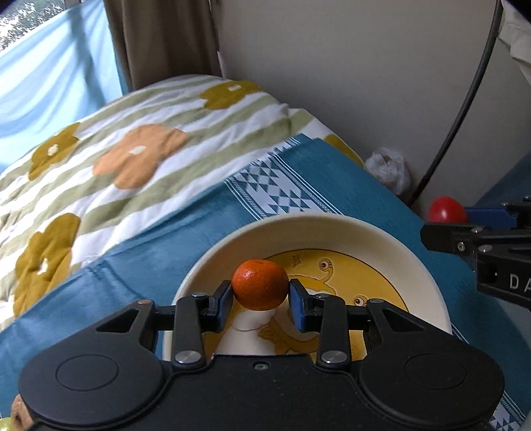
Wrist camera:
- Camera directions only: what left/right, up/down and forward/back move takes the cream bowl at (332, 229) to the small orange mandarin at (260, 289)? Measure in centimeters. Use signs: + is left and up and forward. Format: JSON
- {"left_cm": 5.9, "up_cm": -3.3, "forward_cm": -6.5}
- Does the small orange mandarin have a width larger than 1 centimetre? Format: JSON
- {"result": true}
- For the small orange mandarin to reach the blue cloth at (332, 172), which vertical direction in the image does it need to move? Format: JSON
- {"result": "up"}
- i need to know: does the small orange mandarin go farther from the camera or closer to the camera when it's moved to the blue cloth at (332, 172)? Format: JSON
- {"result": "farther"}
